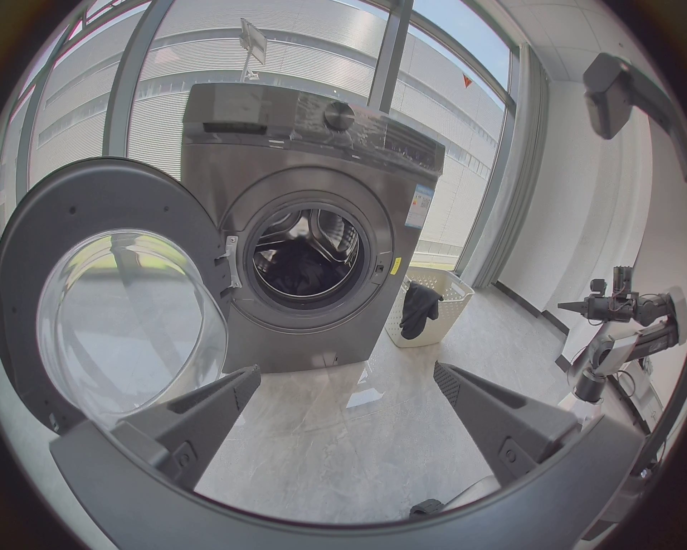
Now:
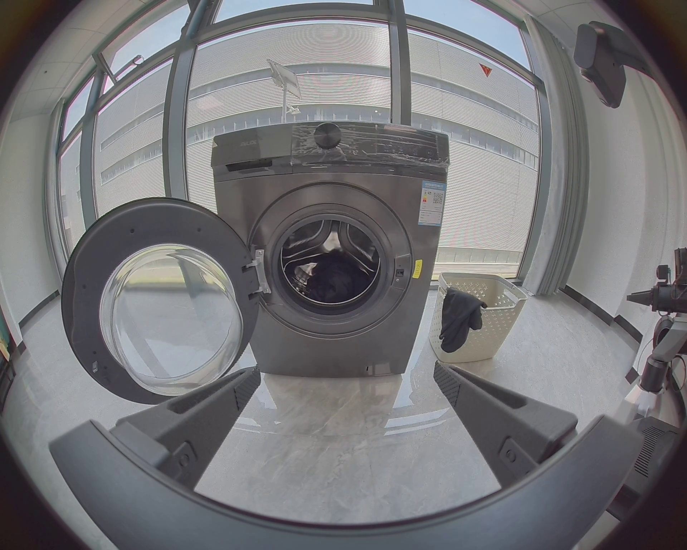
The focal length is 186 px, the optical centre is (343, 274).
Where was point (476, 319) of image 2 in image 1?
[434, 311]
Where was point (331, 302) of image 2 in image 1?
[303, 294]
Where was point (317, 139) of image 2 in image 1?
[326, 117]
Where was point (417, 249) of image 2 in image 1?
[398, 247]
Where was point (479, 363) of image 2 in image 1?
[429, 347]
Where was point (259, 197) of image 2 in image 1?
[241, 171]
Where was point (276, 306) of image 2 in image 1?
[246, 301]
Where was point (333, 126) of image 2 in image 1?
[347, 107]
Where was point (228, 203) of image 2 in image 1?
[199, 174]
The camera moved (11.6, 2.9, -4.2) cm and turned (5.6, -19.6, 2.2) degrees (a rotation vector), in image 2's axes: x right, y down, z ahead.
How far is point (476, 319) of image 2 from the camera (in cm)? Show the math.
In image 1: (434, 311)
Lens distortion: too large to triangulate
Estimated depth ~ 54.6 cm
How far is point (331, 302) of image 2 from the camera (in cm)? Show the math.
In image 1: (303, 294)
Lens distortion: small
With the camera's turn undone = (303, 294) rotated by (-5.6, 19.6, -2.2) degrees = (368, 313)
Disparity in x = 368 - 331 = 37 px
Pixels from centre = 368 - 343 = 25 px
Depth = (focal length * move right - pixels from centre * move ahead) / disparity = (186 * 11.6 - 25 * (-4.2)) / 37 = (2157.6 - (-105)) / 37 = 2262.6 / 37 = 61.2 cm
